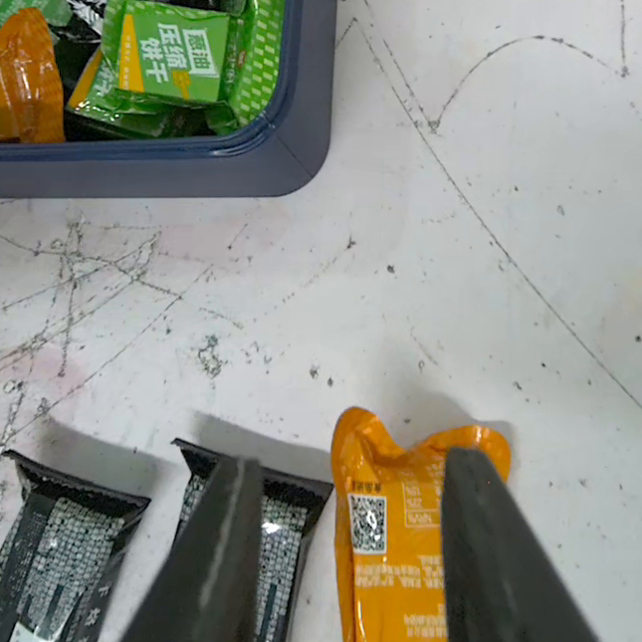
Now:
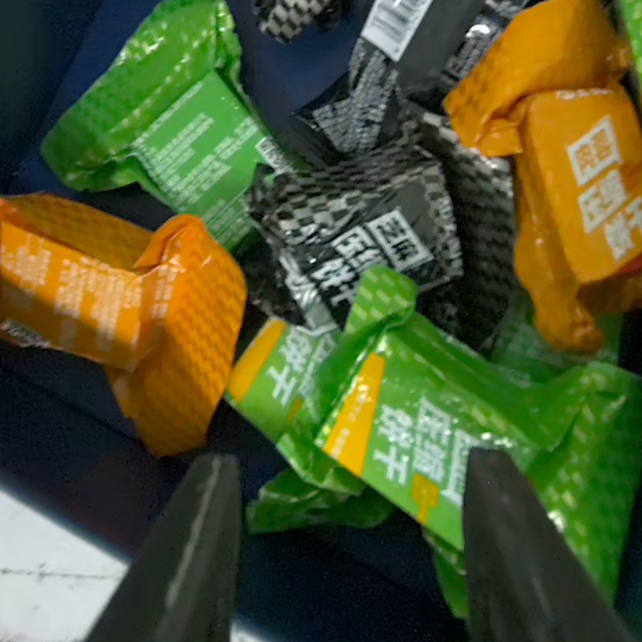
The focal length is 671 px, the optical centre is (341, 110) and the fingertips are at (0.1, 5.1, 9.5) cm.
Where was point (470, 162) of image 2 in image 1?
out of view
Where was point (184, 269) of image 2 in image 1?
[27, 54]
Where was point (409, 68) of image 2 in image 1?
out of view
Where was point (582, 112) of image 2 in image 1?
out of view
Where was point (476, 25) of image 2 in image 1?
out of view
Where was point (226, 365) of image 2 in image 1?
[62, 92]
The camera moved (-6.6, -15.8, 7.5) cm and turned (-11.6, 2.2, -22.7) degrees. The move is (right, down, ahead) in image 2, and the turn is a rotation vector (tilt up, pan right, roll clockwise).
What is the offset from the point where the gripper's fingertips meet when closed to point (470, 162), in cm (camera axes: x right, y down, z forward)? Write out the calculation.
Same point in image 1: out of view, so can't triangulate
Depth by eye ≈ 15.8 cm
Right of the camera = (x − centre x) × depth / focal length = (470 − 341) × 15.8 / 671 = 3.0 cm
Down from the camera = (y − centre y) × depth / focal length = (162 − 110) × 15.8 / 671 = 1.2 cm
Offset = (right, down, depth) − fingertips = (3.0, 1.2, 15.8) − (0.1, 5.1, 9.5) = (2.9, -3.9, 6.3) cm
Between the fingers? no
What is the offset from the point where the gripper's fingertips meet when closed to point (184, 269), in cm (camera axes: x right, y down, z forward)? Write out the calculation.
Same point in image 1: (27, 54)
Lens distortion: small
With the camera's turn undone = (27, 54) rotated by (11.6, -2.2, 22.7) degrees = (54, -220)
Disparity in y = -220 − 269 = -489 px
Pixels from centre = -220 − 110 = -330 px
Depth = (focal length × move down − pixels from centre × move ahead) / disparity = (671 × (-15.8) − (-330) × 7.5) / (-489) = (-10601.8 − (-2475)) / (-489) = -8126.8 / (-489) = 16.6 cm
Right of the camera ≈ -3.9 cm
Down from the camera ≈ 3.7 cm
Offset = (right, down, depth) − fingertips = (-3.9, 3.7, 16.6) − (0.1, 5.1, 9.5) = (-4.0, -1.4, 7.1) cm
Between the fingers? no
